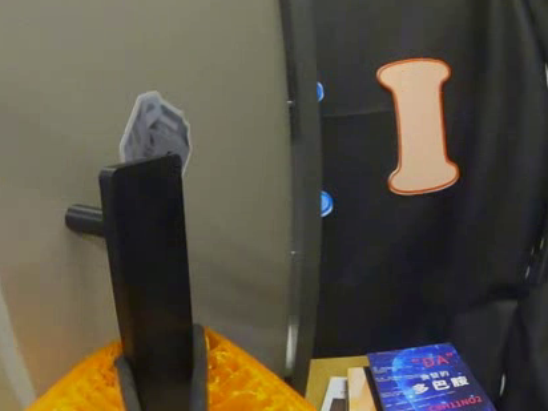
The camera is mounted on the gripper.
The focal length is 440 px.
<question>Along the viewing direction, how far away is the point at <439, 399>?</question>
<answer>~63.2 cm</answer>
<question>Find the distance between the point at <256, 390> and the camera.</question>
<answer>~11.2 cm</answer>
<question>what's the gap in depth from the point at <411, 409> to the point at <539, 101></question>
<answer>~18.1 cm</answer>
